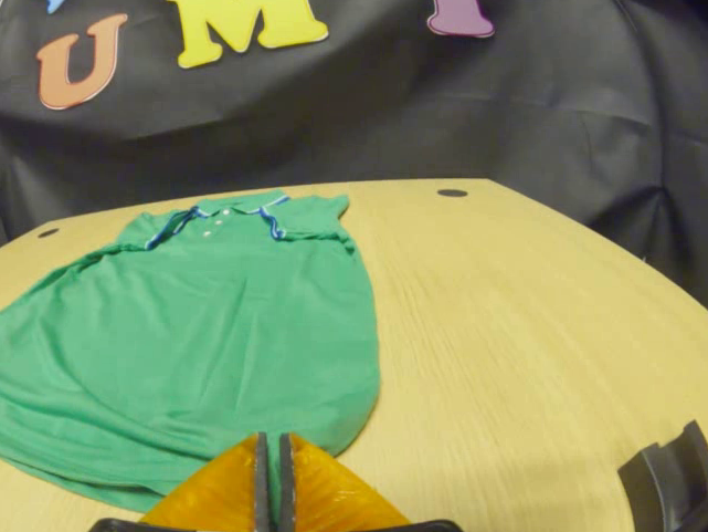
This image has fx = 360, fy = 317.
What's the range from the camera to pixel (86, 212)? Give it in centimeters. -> Maybe 75.0 cm.
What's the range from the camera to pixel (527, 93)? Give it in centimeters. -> Maybe 59.7 cm.
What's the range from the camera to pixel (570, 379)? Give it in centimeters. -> Maybe 19.1 cm.
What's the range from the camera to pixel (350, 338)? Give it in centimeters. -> Maybe 24.7 cm.
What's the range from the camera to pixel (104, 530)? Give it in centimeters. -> Maybe 4.5 cm.
